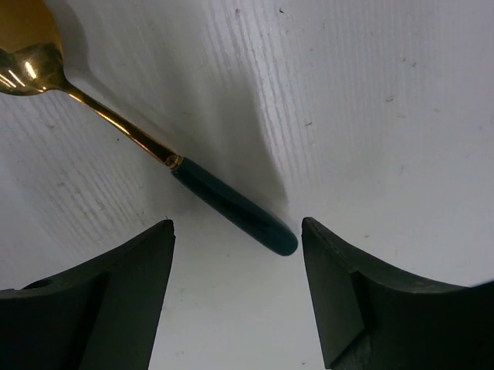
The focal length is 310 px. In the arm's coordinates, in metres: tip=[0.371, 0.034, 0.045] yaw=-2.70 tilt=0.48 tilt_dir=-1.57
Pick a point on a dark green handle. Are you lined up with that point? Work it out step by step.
Dark green handle: at (227, 200)
Where the gripper would land: (234, 217)
Offset right in the picture ≈ -0.003 m
Offset up in the picture ≈ 0.010 m
Picture right, in the arm's axes = (cos(yaw), sin(yaw)) = (cos(-2.70), sin(-2.70)) = (-0.904, -0.427)
Picture up, in the arm's axes = (-sin(yaw), cos(yaw)) = (0.427, -0.904)
Move = offset right · picture right + offset up · picture up = -0.003 · (-0.904, -0.427) + 0.010 · (0.427, -0.904) = (0.007, -0.008) m
New position = tip + move = (0.371, 0.034) + (0.007, -0.008) = (0.378, 0.026) m
Length of the move = √(0.007² + (-0.008)²) = 0.011 m
Lined up (within 0.02 m)? 0.011 < 0.02, so yes
